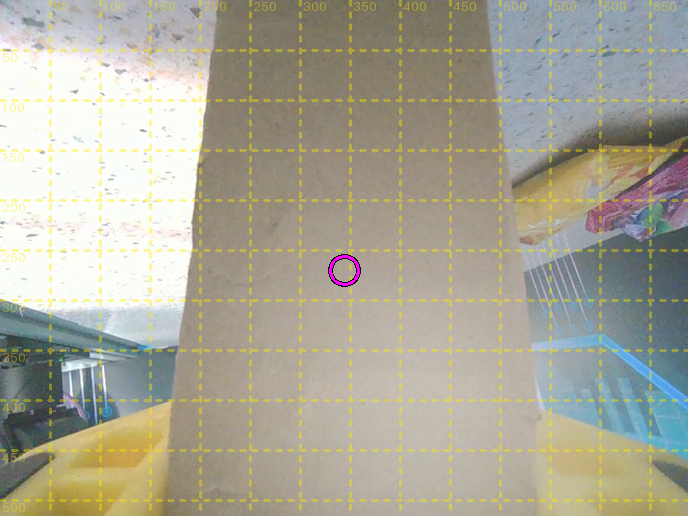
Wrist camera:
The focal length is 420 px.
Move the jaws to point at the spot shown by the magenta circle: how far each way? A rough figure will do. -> 0.00 meters left / 0.04 meters up
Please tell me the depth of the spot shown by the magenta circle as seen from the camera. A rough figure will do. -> approx. 0.06 meters
